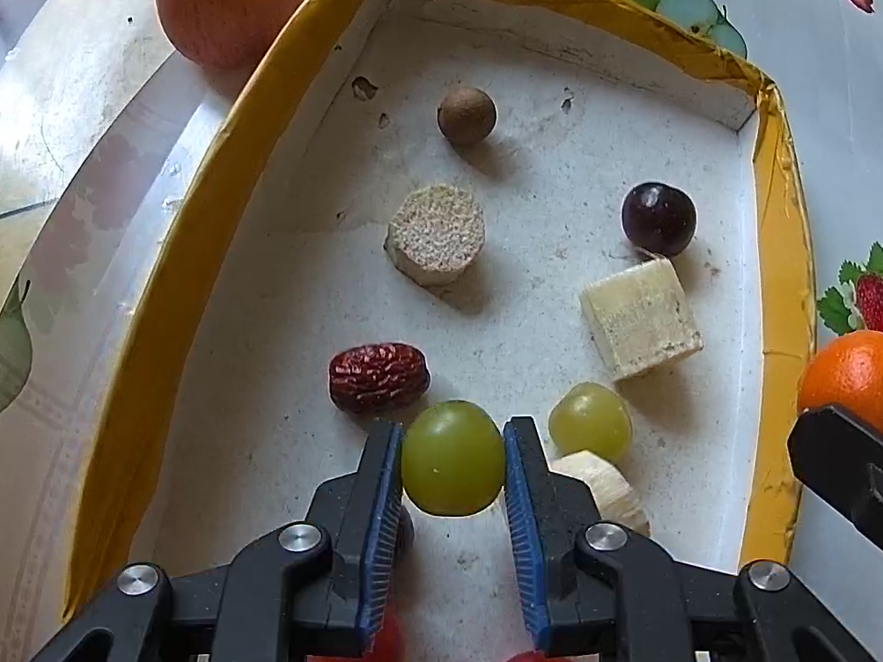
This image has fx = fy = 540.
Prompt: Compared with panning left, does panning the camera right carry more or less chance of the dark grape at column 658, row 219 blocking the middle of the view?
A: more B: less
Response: A

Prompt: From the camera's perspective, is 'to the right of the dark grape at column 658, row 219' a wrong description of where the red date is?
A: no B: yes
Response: B

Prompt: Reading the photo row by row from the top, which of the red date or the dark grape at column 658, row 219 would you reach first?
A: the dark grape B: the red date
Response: A

